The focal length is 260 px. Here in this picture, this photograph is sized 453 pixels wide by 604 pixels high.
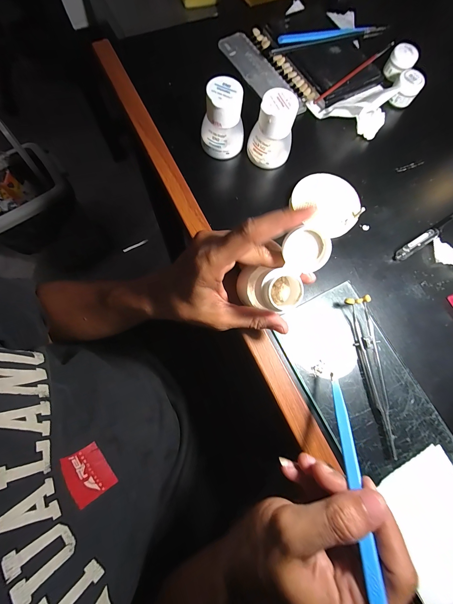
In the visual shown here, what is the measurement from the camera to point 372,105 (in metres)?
0.301

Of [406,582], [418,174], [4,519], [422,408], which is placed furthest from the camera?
[418,174]

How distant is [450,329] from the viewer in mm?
272

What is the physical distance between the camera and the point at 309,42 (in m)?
0.332

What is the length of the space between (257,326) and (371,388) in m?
0.130

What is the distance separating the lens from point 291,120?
0.264m

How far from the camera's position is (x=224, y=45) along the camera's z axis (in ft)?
1.120

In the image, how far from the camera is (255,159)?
30.2 centimetres

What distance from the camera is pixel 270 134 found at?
0.893ft

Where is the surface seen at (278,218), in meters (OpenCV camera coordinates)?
(0.036, -0.058, 0.177)

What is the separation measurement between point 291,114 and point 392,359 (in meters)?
0.268

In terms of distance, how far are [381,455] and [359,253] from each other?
0.665 ft

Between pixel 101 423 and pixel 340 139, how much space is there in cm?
46.0

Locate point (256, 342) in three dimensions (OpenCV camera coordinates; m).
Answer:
(0.030, 0.040, 0.253)

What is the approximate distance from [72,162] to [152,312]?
1480mm

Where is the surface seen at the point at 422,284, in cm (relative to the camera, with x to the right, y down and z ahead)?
(21.9, -2.0, 28.4)

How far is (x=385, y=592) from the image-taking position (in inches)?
5.69

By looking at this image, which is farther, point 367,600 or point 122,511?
point 122,511

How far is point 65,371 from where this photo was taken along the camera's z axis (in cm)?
30.9

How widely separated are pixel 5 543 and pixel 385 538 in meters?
0.234

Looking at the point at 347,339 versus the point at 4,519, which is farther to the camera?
the point at 347,339

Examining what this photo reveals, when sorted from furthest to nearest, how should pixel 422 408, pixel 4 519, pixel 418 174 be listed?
pixel 418 174, pixel 422 408, pixel 4 519
